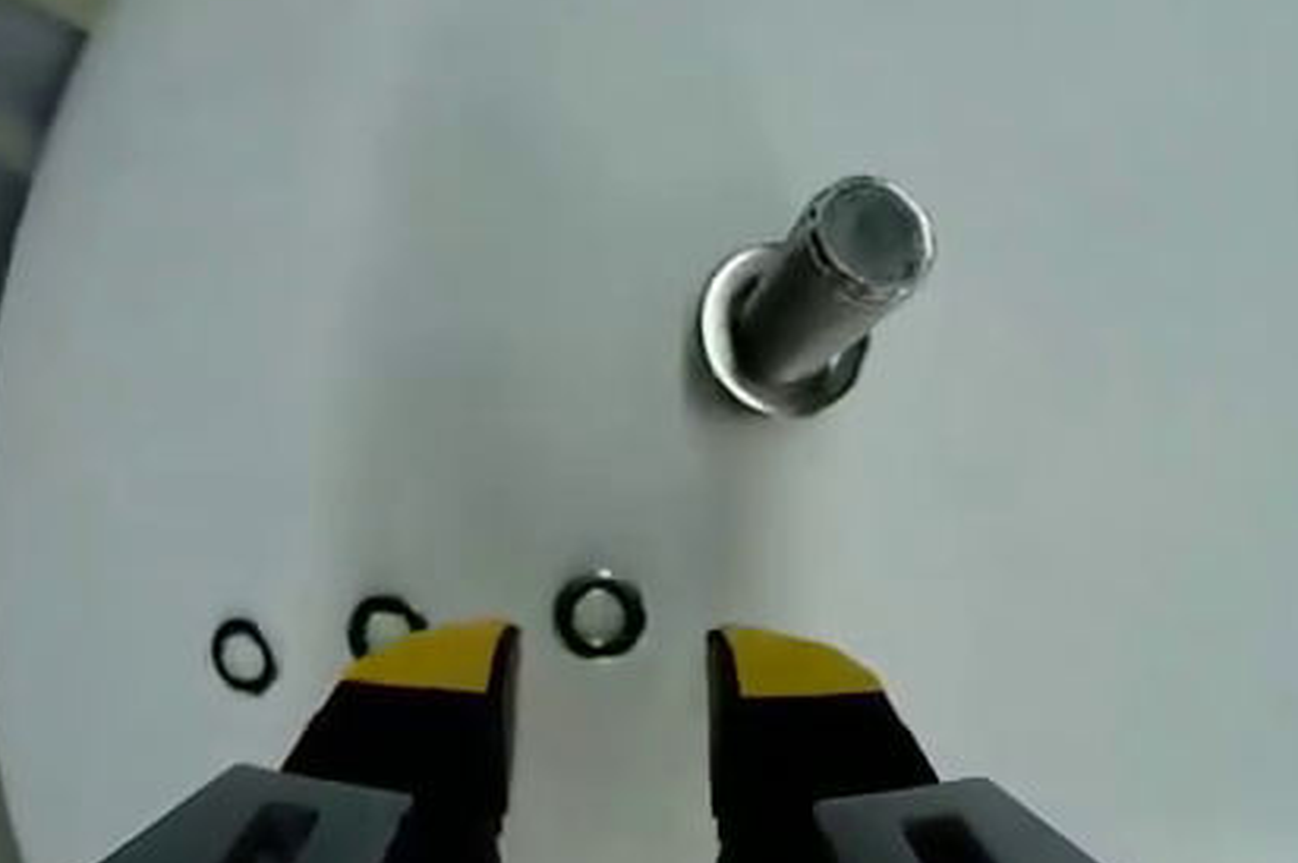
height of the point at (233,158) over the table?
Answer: 0 mm
